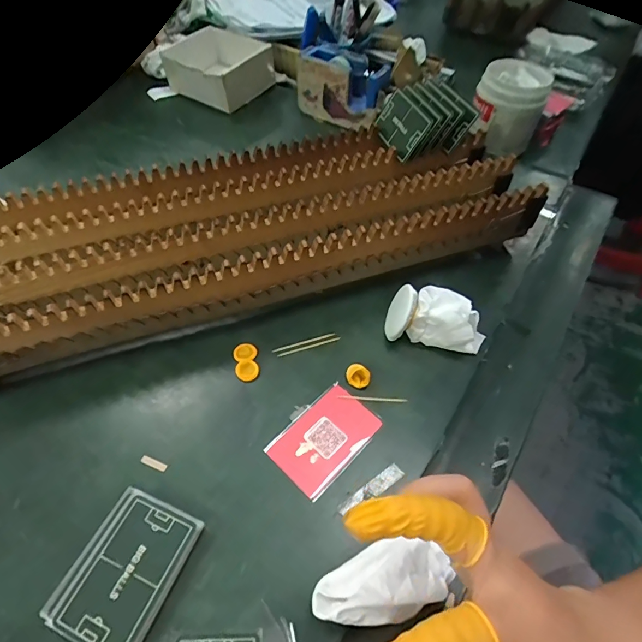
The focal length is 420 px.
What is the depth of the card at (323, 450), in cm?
34.7
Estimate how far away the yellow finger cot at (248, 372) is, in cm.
38.1
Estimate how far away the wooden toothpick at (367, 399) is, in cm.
36.5
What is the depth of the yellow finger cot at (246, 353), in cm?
39.5
